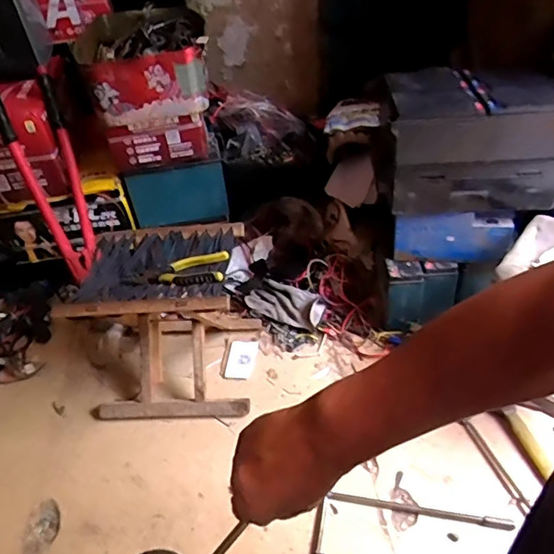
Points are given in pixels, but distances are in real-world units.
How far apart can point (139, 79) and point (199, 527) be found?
0.818 meters

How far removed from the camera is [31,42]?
44.37 inches

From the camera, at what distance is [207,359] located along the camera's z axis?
1147 mm

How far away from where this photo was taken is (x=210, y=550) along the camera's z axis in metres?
0.831

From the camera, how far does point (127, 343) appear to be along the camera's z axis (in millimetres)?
1227

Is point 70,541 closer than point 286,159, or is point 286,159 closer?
point 70,541

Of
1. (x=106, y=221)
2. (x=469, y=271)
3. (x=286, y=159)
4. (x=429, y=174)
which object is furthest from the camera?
(x=286, y=159)

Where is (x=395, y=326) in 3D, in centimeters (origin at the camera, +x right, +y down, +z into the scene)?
(27.2, 11.3, 116.8)

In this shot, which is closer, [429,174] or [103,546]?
[103,546]

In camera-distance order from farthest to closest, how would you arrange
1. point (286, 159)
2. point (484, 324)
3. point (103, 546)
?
1. point (286, 159)
2. point (103, 546)
3. point (484, 324)

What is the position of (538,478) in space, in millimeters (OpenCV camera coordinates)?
(465, 357, 914)

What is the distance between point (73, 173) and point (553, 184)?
101.3 cm

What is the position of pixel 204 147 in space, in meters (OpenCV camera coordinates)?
(-0.165, -0.296, 1.163)

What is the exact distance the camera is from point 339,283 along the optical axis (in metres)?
1.213

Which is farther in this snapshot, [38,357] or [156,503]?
[38,357]

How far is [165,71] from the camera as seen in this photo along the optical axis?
0.980m

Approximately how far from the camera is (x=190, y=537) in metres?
0.860

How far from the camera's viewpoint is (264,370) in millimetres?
1122

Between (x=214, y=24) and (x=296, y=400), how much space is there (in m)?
1.116

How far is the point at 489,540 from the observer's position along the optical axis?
0.824 metres

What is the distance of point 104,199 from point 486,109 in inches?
32.92

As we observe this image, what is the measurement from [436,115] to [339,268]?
1.497 ft

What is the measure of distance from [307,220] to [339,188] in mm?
122
